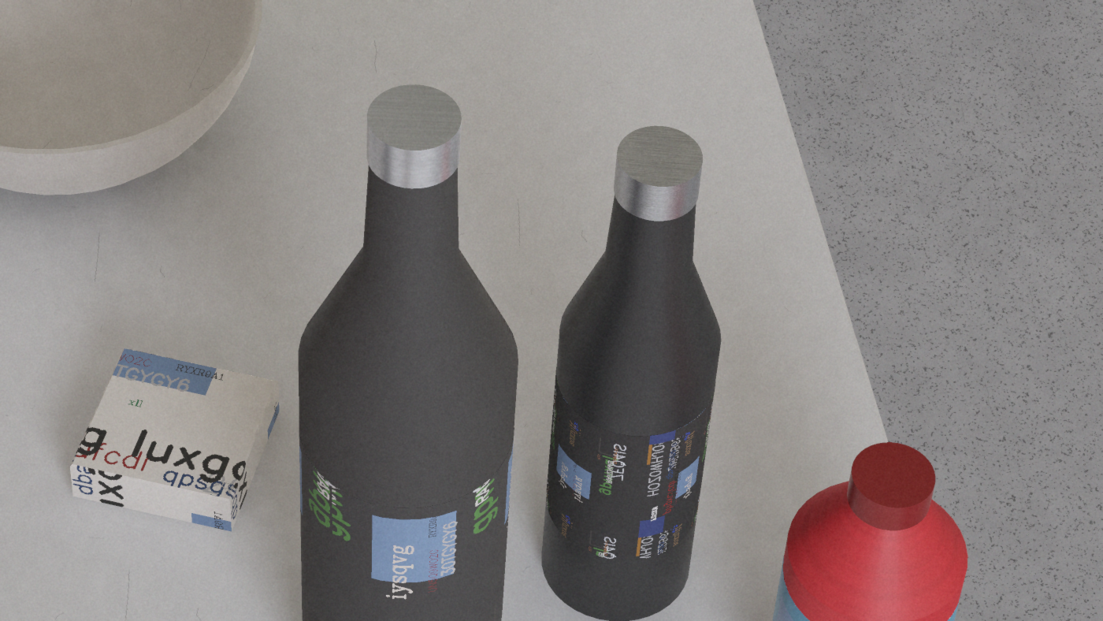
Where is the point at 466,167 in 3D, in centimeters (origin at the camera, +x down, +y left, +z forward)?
(-6.5, 3.9, 137.3)

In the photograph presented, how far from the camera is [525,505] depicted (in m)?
1.244

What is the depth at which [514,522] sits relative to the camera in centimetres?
123.8

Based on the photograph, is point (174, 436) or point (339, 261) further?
point (339, 261)

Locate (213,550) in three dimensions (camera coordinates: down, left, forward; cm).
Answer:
(9.6, 13.6, 122.0)

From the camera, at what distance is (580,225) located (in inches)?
53.23

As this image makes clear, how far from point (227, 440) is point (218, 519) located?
3.3cm

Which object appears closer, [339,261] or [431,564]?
[431,564]

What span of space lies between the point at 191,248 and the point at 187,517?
0.152m

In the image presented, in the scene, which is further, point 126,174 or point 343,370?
point 126,174

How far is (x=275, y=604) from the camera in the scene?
1204 millimetres

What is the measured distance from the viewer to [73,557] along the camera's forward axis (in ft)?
3.984

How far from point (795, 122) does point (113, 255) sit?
1491 mm

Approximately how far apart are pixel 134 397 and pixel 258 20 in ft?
0.621

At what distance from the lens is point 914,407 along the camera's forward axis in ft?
8.297

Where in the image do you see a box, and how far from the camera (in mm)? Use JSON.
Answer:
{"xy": [176, 439], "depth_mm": 1231}

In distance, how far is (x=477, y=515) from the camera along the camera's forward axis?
3.506ft

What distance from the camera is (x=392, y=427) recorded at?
102.0cm
